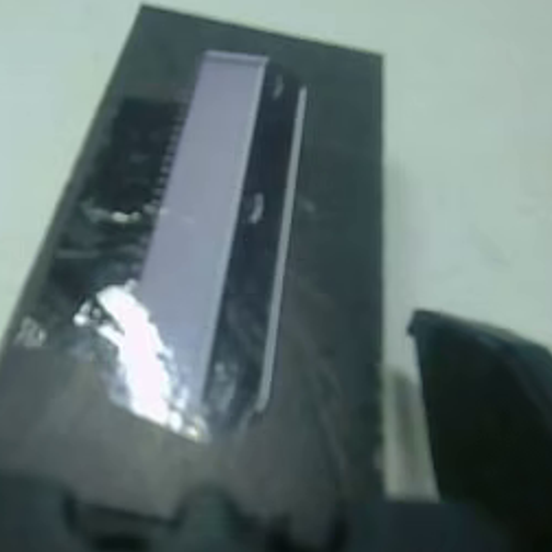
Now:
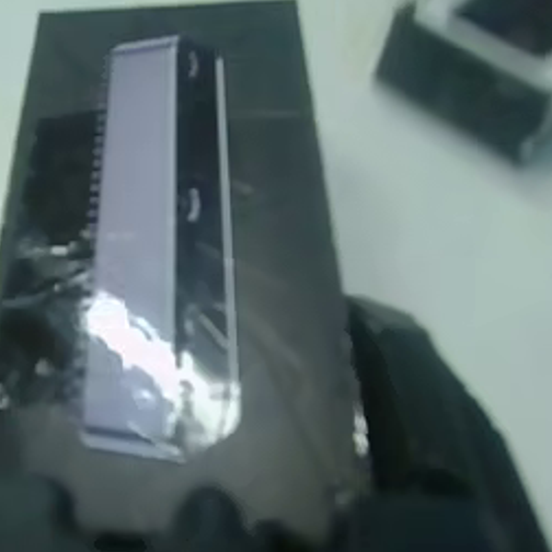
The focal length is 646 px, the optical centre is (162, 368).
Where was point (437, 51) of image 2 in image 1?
out of view
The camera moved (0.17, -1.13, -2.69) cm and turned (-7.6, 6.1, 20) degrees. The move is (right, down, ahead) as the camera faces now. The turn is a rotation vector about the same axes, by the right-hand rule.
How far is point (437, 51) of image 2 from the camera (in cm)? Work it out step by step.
In image 1: out of view, so can't triangulate
Depth ~ 17.0 cm
